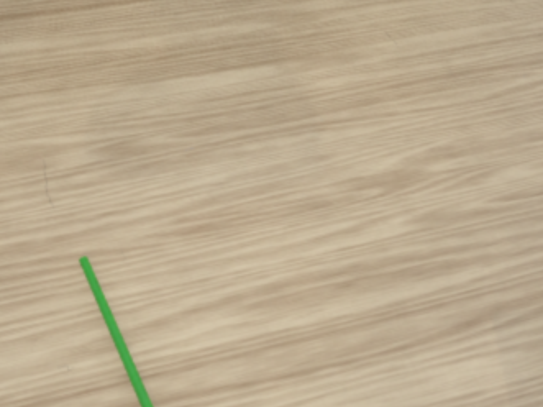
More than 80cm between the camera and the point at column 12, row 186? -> no
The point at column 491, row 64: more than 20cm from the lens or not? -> yes
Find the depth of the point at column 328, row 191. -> 35.4cm
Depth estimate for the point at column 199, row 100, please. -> 39.7cm
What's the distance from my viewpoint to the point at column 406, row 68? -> 44.1cm
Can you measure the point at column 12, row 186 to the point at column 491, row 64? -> 31.5cm
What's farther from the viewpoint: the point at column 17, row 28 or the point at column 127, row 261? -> the point at column 17, row 28
